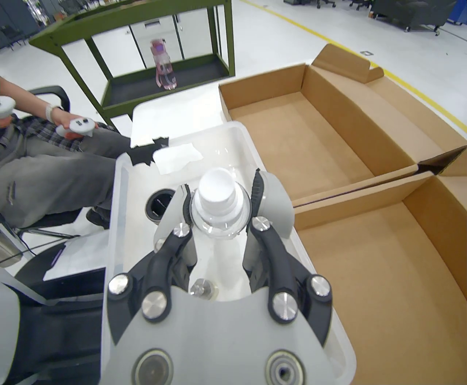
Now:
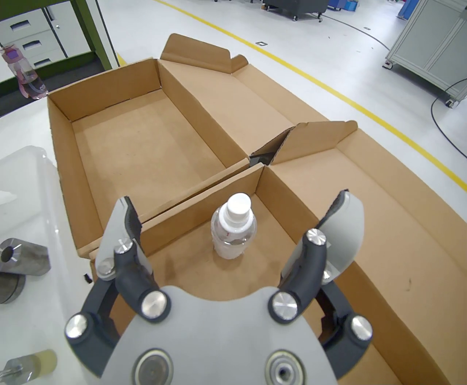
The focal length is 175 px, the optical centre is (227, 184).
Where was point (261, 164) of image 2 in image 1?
[429, 173]
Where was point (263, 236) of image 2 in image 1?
[409, 243]
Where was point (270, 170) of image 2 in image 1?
[439, 180]
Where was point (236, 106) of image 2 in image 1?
[387, 115]
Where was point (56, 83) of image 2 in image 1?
[184, 77]
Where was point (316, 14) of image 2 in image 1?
[432, 27]
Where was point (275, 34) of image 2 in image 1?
[383, 44]
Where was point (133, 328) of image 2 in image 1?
on the gripper
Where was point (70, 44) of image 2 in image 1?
[190, 46]
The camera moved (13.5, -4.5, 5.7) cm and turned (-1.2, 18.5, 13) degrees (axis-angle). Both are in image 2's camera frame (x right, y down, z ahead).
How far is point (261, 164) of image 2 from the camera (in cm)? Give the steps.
In image 1: (429, 173)
Lens distortion: too large to triangulate
Depth by eye ≈ 21.5 cm
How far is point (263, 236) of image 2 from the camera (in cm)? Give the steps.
In image 1: (409, 243)
Lens distortion: too large to triangulate
Depth by eye ≈ 23.8 cm
